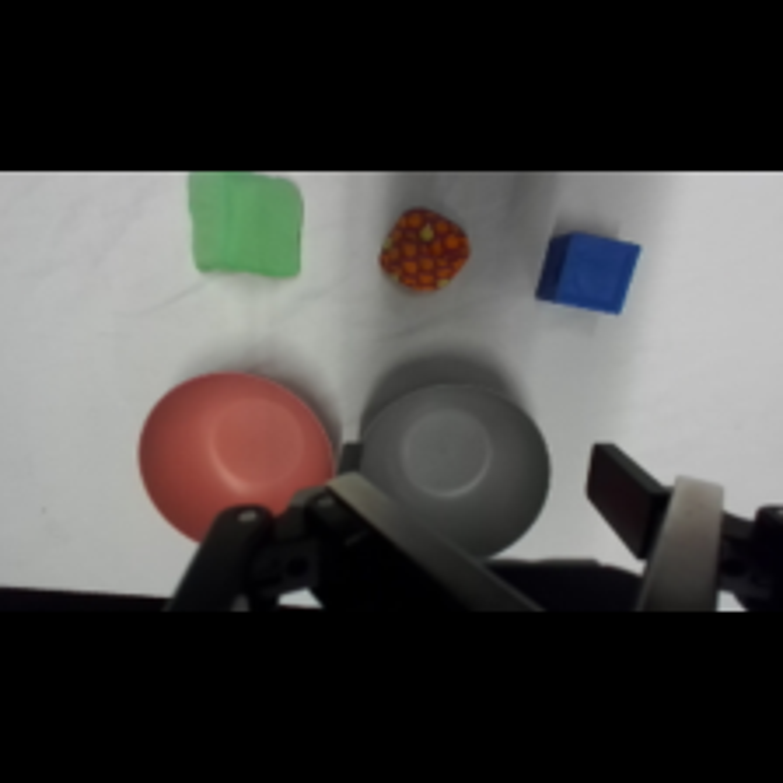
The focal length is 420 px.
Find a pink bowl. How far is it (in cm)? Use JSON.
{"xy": [232, 452], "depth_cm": 42.9}
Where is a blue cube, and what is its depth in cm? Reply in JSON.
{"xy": [588, 274], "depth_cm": 33.6}
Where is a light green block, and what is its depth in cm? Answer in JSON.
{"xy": [246, 221], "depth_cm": 33.8}
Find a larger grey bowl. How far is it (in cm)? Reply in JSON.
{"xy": [456, 456], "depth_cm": 42.6}
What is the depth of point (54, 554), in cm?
46.5
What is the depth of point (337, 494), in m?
0.106
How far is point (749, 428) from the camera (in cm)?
41.7
